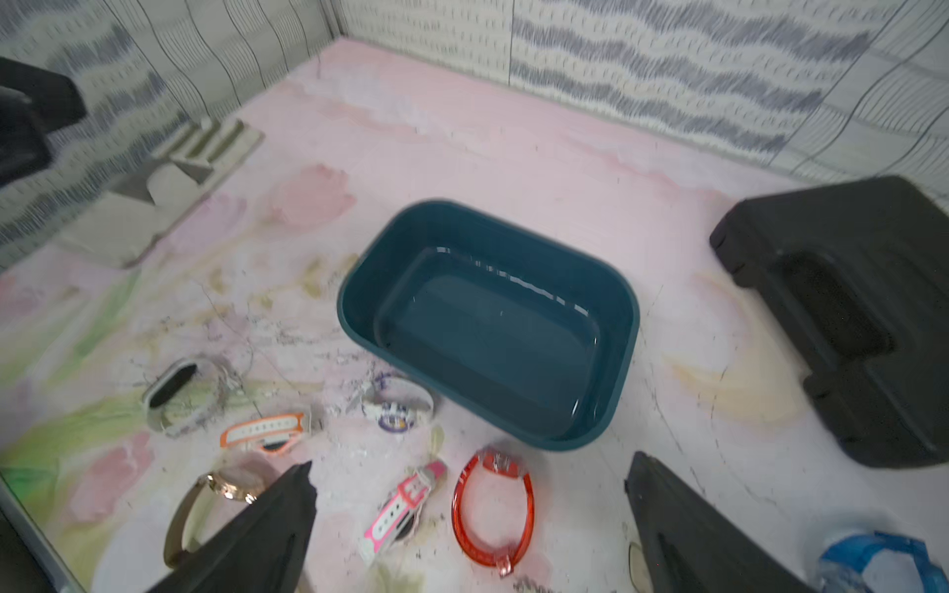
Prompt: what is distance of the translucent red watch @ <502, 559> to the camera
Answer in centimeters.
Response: 25cm

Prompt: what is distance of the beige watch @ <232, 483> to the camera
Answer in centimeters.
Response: 28cm

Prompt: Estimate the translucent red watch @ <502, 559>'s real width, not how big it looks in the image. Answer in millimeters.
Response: 65mm

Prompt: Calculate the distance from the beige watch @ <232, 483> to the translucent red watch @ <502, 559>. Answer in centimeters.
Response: 23cm

